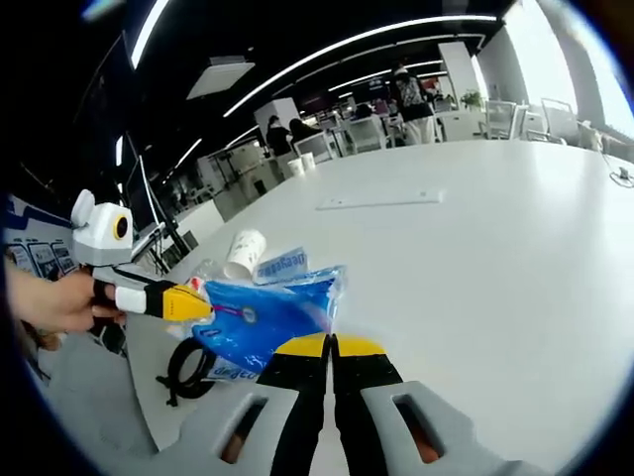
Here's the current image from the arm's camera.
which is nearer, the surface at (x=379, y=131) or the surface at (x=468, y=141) surface at (x=468, y=141)
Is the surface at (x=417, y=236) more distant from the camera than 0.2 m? yes
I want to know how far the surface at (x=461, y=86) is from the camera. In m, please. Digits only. 3.23
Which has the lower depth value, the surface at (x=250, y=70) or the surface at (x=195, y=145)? surface at (x=250, y=70)
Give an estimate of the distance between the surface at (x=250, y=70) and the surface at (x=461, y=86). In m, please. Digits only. 4.81
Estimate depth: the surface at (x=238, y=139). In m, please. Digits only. 5.00
